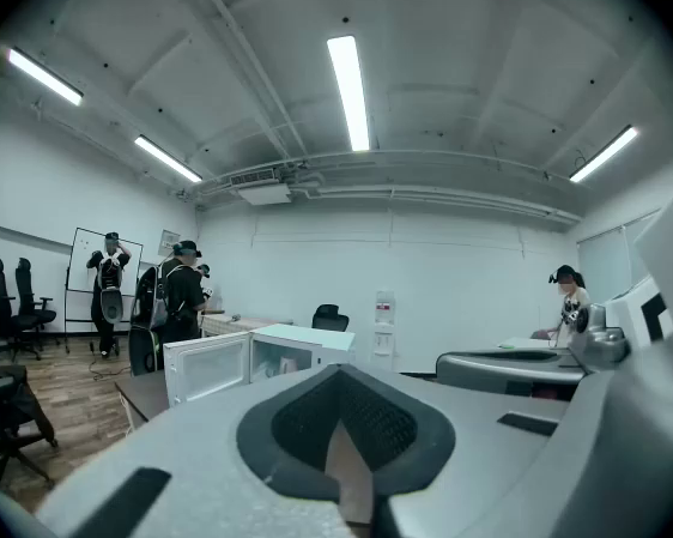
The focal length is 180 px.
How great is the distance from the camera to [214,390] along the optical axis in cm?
51.4

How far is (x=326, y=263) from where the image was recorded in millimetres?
3004

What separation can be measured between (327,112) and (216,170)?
2.325 m

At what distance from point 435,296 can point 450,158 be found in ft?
7.315

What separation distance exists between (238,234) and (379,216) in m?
2.820

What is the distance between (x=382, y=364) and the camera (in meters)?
2.258

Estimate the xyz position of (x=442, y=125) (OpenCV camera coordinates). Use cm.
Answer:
(159.9, -220.6, 211.1)

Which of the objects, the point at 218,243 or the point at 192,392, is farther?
the point at 218,243

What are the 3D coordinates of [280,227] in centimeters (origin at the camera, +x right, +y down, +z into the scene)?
(-105.7, -80.3, 332.5)

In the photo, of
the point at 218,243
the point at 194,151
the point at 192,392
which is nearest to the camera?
the point at 192,392

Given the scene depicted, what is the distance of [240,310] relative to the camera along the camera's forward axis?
10.405 ft

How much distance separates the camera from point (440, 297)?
253.6 centimetres

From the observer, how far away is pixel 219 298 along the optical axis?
3.320 metres

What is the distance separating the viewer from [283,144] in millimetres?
2419

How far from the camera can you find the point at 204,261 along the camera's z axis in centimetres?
358.9

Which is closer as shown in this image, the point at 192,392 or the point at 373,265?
the point at 192,392

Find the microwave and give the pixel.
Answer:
(299, 350)

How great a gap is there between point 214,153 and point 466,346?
17.334ft
